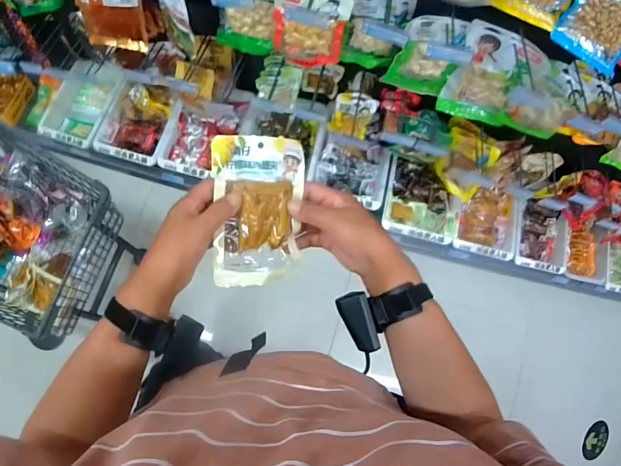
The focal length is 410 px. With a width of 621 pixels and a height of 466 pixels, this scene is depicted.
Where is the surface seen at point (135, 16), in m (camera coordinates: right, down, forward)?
(-0.405, -0.509, 0.809)

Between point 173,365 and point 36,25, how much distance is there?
1.191 m

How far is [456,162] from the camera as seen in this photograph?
106.2 cm

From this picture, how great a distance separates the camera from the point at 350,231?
1.479 ft

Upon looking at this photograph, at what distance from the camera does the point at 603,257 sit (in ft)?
4.319

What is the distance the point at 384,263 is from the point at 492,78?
0.624 m

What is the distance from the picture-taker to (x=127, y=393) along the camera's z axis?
366 mm

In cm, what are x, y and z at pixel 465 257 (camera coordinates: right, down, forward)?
(53.7, 9.5, 135.5)

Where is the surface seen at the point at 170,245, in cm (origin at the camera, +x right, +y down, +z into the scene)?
(-14.2, 1.4, 40.2)

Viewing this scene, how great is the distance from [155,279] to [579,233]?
1.596 metres

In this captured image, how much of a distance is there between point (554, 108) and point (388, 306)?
0.677 metres

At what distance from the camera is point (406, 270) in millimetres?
440

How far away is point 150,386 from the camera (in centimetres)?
39.1

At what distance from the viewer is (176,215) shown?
42.4 cm

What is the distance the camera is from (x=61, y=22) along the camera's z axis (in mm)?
980

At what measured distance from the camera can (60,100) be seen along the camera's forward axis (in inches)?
48.07
